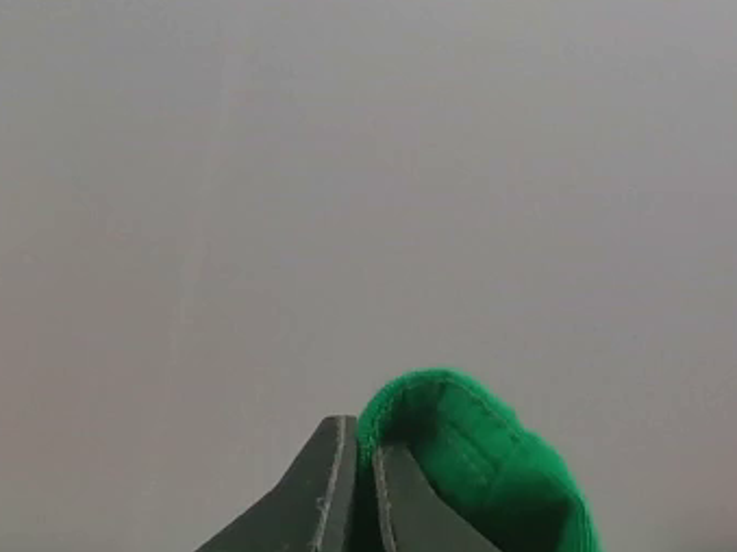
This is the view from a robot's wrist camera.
the point at <642, 272> camera range: 77 centimeters
the point at <190, 211> depth value: 68 centimeters
camera-to-point at <546, 83> distance: 70 centimeters
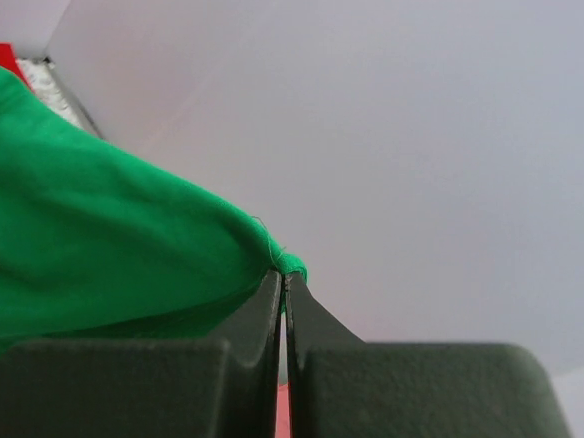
the point at <90, 244> camera range: 17 centimeters
the point at <173, 280> depth value: 16 centimeters
camera-to-point at <447, 257> distance: 69 centimeters
